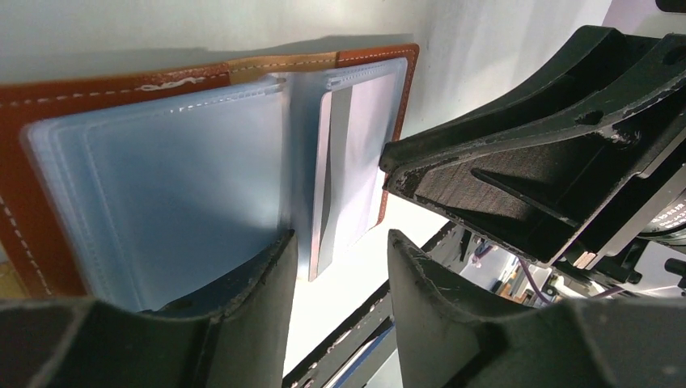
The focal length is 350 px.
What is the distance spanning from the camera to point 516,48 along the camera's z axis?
0.900 ft

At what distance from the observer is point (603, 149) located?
0.143m

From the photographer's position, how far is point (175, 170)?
0.095 metres

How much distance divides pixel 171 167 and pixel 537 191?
5.71 inches

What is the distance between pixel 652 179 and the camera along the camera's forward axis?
0.464 ft

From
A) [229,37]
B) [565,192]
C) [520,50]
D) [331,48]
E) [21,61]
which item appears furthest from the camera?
[520,50]

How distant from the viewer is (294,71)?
0.391 ft

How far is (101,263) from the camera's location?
0.292 feet

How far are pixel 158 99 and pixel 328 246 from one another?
107 mm

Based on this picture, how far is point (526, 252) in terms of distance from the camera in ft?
0.513

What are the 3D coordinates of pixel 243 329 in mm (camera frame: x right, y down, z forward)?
(-20, 26, 67)

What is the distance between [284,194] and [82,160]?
0.233 ft

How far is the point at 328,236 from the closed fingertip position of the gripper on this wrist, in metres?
0.020

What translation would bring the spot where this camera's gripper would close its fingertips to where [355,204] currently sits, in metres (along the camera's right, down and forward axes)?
(0.007, -0.013, 0.030)

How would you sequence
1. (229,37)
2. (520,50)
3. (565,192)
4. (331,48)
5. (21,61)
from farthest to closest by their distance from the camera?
(520,50) → (565,192) → (331,48) → (229,37) → (21,61)

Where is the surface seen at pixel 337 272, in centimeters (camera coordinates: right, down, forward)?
(-0.4, 4.6, 20.9)

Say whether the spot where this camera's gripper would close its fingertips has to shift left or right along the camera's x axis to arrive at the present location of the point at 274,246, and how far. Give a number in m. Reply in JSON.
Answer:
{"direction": "left", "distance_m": 0.023}

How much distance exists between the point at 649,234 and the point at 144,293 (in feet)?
0.736

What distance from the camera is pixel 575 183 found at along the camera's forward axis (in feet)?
0.494

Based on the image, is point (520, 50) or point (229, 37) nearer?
point (229, 37)

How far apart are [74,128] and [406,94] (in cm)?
14.4

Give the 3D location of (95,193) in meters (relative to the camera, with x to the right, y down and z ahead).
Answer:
(-0.059, 0.000, 0.081)

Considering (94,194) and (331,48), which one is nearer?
(94,194)

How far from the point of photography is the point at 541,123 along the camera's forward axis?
0.461ft

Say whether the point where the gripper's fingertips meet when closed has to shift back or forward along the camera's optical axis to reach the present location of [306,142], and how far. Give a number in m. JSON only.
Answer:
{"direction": "back", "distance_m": 0.019}

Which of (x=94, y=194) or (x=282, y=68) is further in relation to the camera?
(x=282, y=68)

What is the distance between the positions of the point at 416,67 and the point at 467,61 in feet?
0.201
